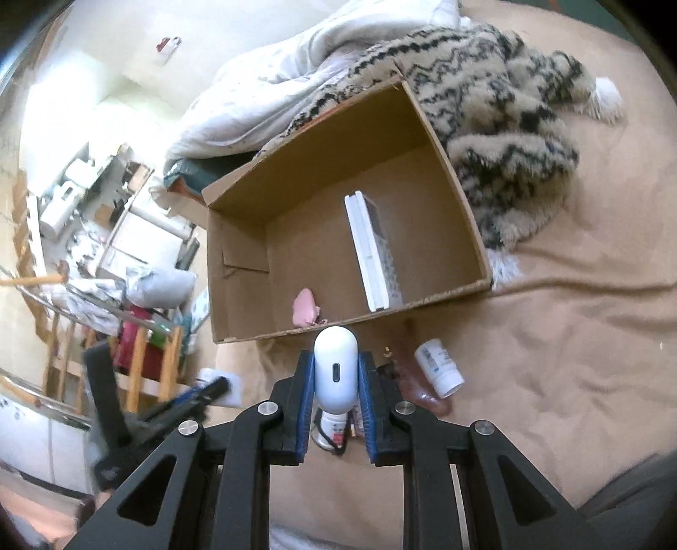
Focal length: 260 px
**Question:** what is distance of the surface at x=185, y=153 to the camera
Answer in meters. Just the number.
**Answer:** 0.499

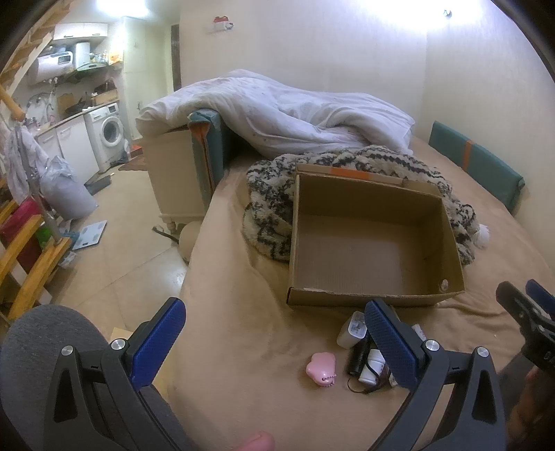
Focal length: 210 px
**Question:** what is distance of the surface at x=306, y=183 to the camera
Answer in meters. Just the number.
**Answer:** 0.338

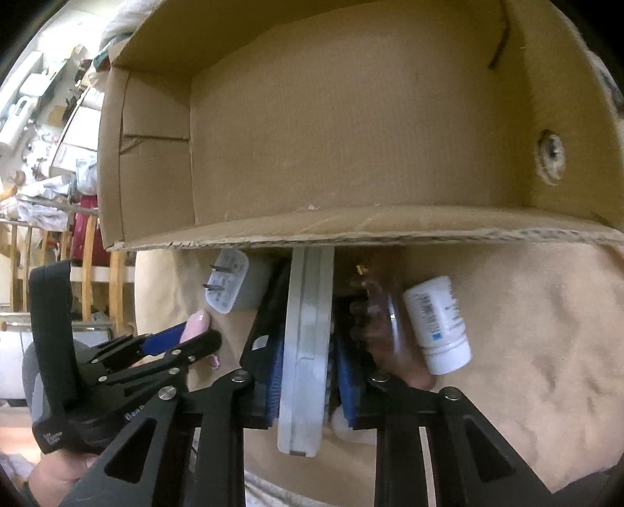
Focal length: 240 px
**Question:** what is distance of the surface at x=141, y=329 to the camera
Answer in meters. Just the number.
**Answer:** 0.268

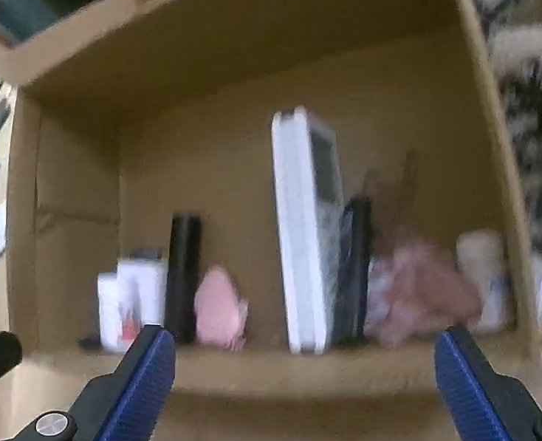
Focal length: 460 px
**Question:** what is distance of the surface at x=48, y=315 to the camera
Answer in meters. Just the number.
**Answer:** 0.273

